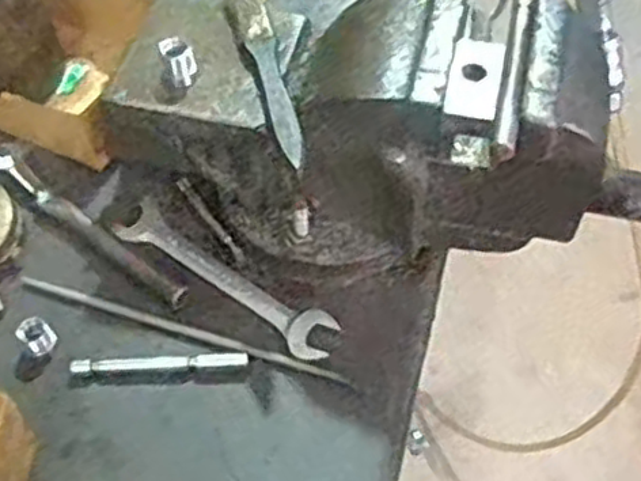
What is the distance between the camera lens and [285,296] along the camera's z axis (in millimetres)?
557

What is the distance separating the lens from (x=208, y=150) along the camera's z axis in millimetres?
527

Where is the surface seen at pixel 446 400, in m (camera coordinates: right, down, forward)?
(0.166, 0.211, 1.154)

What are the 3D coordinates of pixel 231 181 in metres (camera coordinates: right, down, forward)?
(-0.056, -0.037, 0.544)

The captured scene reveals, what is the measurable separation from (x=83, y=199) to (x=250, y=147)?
0.480ft

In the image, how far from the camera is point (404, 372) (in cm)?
53.2

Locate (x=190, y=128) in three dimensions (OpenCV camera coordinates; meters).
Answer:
(-0.076, -0.066, 0.510)

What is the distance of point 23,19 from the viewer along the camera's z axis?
596 millimetres

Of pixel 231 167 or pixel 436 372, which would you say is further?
pixel 436 372

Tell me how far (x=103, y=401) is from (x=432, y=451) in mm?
676

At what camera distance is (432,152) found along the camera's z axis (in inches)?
19.96

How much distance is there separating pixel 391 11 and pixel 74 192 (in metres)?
0.260

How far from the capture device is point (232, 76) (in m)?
0.514

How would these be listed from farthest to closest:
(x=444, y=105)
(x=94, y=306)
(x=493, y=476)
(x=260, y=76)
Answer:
(x=493, y=476)
(x=94, y=306)
(x=260, y=76)
(x=444, y=105)

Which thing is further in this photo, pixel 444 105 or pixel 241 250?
pixel 241 250

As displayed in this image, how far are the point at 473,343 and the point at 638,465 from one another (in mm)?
249

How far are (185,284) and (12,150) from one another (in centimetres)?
16.8

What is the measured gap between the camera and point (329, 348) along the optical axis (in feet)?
1.742

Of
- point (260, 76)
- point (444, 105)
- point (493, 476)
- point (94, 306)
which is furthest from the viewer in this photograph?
point (493, 476)

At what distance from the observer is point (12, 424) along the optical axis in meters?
0.470

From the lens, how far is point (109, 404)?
51.8 centimetres

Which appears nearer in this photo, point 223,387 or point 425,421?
point 223,387

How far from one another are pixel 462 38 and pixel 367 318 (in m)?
0.179
